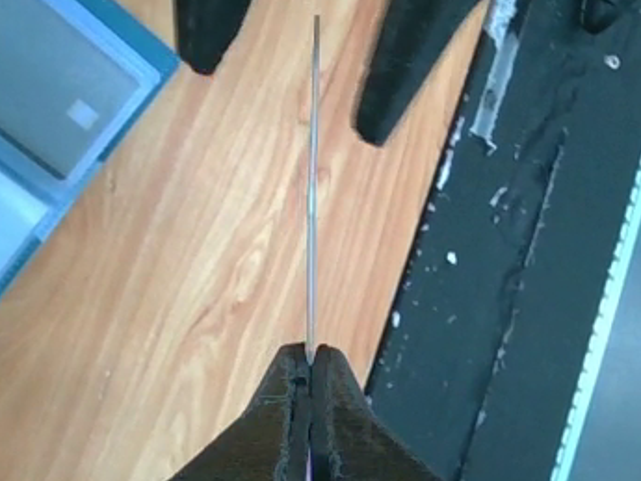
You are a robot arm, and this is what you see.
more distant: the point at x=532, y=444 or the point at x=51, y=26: point at x=532, y=444
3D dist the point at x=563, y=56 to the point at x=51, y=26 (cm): 26.9
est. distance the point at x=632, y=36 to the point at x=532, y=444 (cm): 23.7
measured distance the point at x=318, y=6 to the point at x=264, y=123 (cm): 6.5
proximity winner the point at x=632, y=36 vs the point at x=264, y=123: point at x=264, y=123
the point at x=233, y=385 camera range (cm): 36.3
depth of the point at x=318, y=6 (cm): 38.9
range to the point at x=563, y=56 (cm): 44.2
